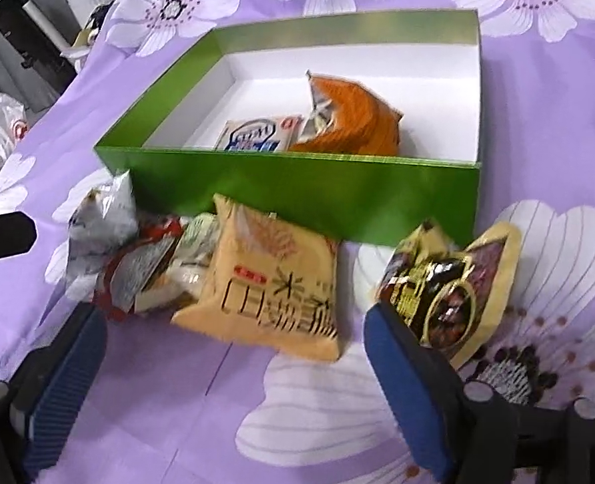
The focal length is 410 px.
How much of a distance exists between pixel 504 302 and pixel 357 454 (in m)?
0.094

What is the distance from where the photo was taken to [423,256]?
175mm

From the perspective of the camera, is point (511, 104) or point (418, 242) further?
point (511, 104)

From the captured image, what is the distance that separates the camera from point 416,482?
15.5 cm

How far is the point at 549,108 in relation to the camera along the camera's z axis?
0.282 metres

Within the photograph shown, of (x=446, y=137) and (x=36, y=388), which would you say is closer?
(x=36, y=388)

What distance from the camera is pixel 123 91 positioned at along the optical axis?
48.8 cm

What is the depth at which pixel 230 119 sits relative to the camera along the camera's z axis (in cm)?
38.3

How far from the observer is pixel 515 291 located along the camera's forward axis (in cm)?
20.3

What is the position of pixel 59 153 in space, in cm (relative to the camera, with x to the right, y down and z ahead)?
(-28.5, -10.3, 42.6)

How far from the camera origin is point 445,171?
0.595 ft

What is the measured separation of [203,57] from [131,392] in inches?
12.64

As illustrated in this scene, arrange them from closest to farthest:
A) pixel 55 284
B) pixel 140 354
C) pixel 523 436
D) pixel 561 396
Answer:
pixel 523 436, pixel 561 396, pixel 140 354, pixel 55 284

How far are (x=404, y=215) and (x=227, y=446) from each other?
151 mm

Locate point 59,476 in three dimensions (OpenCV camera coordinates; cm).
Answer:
(-13.1, 14.2, 18.0)

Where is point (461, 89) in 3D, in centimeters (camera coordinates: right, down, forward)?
(14.9, -13.0, 32.5)

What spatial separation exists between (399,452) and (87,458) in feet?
0.549

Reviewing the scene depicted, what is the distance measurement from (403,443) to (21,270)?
1.109 ft

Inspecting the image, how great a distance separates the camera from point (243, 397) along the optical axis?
0.204 m

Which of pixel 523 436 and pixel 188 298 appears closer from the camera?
pixel 523 436

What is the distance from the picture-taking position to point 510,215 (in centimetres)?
23.5

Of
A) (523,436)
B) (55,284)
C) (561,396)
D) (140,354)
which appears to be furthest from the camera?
(55,284)

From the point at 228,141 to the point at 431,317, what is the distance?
0.773ft
